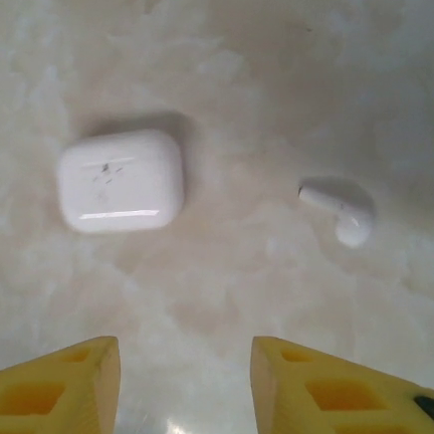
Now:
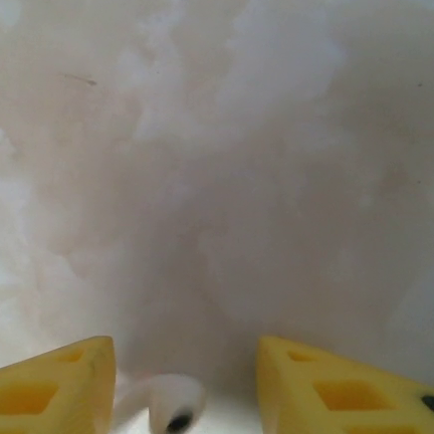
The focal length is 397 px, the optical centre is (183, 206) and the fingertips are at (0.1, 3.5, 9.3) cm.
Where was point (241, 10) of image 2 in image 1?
out of view
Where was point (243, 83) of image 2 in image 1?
[409, 34]
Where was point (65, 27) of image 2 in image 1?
out of view
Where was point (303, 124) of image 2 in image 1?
out of view
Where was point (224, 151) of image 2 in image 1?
[394, 73]
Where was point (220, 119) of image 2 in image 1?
[392, 54]
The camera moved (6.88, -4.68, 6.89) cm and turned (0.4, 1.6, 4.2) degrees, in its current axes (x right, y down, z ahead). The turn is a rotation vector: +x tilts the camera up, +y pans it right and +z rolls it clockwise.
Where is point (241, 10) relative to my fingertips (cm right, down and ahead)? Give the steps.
Same point in image 1: out of view, so can't triangulate
Depth: about 9.6 cm
Right of the camera = (x - centre x) * depth / focal length = (241 - 183) * 9.6 / 397 = 1.4 cm
Down from the camera = (y - centre y) * depth / focal length = (10 - 206) * 9.6 / 397 = -4.7 cm
Offset = (right, down, depth) - fingertips = (1.4, -4.7, 9.6) - (0.1, 3.5, 9.3) = (1.3, -8.2, 0.3) cm
Between the fingers? no
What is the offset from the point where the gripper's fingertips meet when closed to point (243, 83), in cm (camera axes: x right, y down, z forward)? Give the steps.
Same point in image 1: (409, 34)
Lens distortion: small
Corrected for the turn = (409, 34) rotated by (-0.4, -1.6, -4.2) degrees = (381, 24)
Disparity in x = 381 - 243 = 138 px
Pixels from centre = 381 - 183 = 198 px
Depth = (focal length * move right - pixels from centre * move ahead) / disparity = (397 * 6.88 - 198 * 6.89) / 138 = (2731.36 - 1364.22) / 138 = 1367.14 / 138 = 9.9 cm
Right of the camera = (x - centre x) * depth / focal length = (243 - 183) * 9.9 / 397 = 1.5 cm
Down from the camera = (y - centre y) * depth / focal length = (83 - 206) * 9.9 / 397 = -3.1 cm
Offset = (right, down, depth) - fingertips = (1.5, -3.1, 9.9) - (0.1, 3.5, 9.3) = (1.4, -6.6, 0.6) cm
Between the fingers? no
